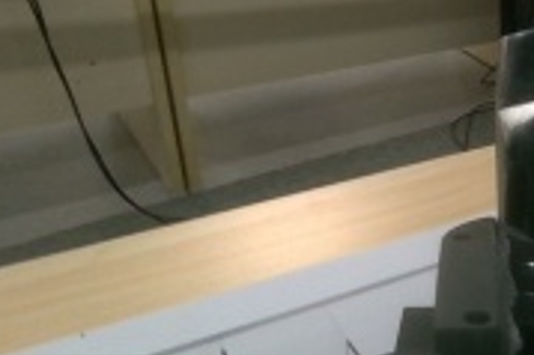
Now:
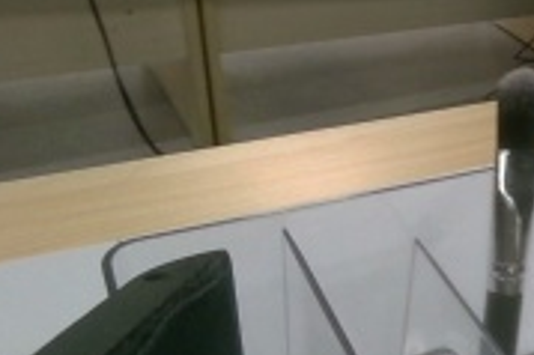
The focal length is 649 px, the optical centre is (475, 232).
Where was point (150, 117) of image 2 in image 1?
[118, 163]
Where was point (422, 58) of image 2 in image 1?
[388, 87]
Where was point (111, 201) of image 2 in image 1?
[79, 288]
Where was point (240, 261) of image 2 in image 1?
out of view
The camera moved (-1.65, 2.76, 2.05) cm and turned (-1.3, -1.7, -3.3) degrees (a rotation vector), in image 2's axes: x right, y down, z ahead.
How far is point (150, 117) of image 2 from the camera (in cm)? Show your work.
Match in image 1: (118, 163)
Lens distortion: small
With the camera's turn undone = (118, 163) rotated by (1.3, 1.7, 3.3) degrees = (147, 130)
Parallax in y = 130 − 117 = 13 px
Pixels from centre = 130 − 232 = -102 px
Depth = (focal length × move down − pixels from centre × move ahead) / parallax = (649 × 2.76 − (-102) × 2.05) / 13 = (1791.24 − (-209.1)) / 13 = 2000.34 / 13 = 153.9 cm
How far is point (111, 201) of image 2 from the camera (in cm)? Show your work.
Match in image 1: (79, 288)
Lens distortion: small
With the camera's turn undone = (79, 288) rotated by (1.3, 1.7, 3.3) degrees = (103, 250)
Parallax in y = 250 − 201 = 49 px
Pixels from centre = 250 − 232 = 18 px
Depth = (focal length × move down − pixels from centre × move ahead) / parallax = (649 × 2.76 − 18 × 2.05) / 49 = (1791.24 − 36.9) / 49 = 1754.34 / 49 = 35.8 cm
